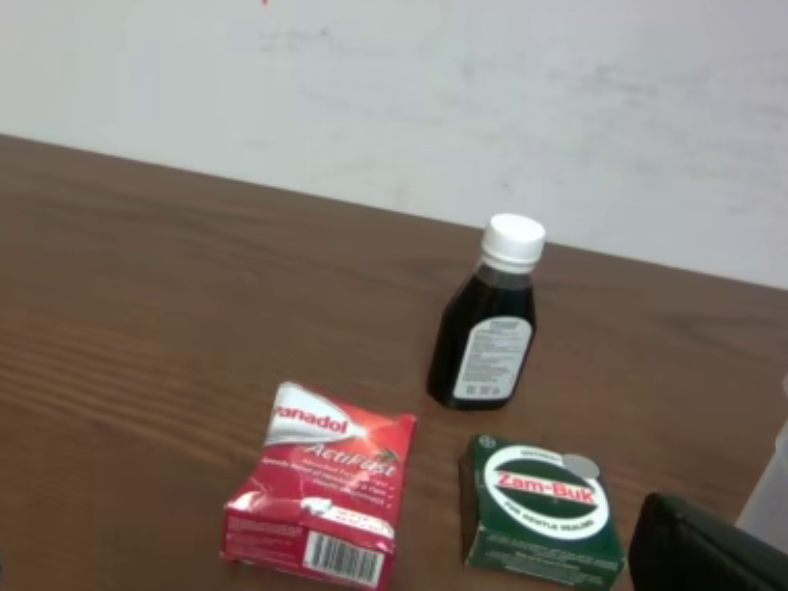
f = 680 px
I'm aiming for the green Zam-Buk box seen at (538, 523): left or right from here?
right
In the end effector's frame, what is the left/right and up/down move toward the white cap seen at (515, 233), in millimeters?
right: 108 millimeters, down: 49 millimeters
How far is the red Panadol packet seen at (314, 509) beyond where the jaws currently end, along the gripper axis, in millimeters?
132 millimeters
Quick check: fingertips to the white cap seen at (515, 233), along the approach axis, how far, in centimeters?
24.4 centimeters
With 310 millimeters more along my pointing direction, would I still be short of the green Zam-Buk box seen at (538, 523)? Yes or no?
no
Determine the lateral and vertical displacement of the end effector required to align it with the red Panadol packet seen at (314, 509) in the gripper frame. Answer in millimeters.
right: 7 millimeters, down: 122 millimeters
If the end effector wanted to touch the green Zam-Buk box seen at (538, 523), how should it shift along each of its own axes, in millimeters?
right: 103 millimeters, down: 142 millimeters, forward: 143 millimeters
